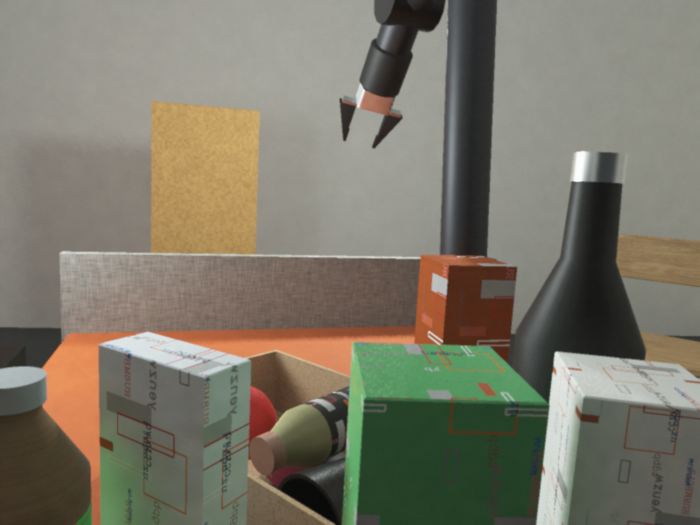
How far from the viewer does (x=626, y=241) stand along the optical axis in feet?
7.295

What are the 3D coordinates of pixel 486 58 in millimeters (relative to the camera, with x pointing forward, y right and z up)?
(627, 156, 235)

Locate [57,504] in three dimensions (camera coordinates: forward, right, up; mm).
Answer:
(255, -137, -113)

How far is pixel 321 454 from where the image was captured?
1.447 ft

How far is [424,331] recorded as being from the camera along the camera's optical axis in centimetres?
56.9

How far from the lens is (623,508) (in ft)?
0.794

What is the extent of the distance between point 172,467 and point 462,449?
183 mm

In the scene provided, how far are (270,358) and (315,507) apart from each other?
0.236 meters

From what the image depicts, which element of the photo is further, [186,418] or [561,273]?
[561,273]

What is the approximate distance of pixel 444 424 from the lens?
0.656ft

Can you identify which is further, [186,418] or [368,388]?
[186,418]

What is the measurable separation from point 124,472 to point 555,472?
0.248m

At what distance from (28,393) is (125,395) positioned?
0.071 m

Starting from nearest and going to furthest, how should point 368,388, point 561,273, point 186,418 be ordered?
point 368,388 → point 186,418 → point 561,273

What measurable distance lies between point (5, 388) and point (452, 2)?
1.956 feet

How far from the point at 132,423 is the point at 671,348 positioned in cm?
213.6

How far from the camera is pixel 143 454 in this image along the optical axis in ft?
1.051

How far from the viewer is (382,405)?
0.198m

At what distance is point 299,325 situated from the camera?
102.5cm

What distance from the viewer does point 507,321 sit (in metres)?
0.537

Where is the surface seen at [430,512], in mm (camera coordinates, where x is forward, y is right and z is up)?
(205, 30, -94)

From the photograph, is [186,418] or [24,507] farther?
[186,418]

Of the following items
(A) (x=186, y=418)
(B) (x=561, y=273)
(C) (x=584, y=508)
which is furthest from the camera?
(B) (x=561, y=273)
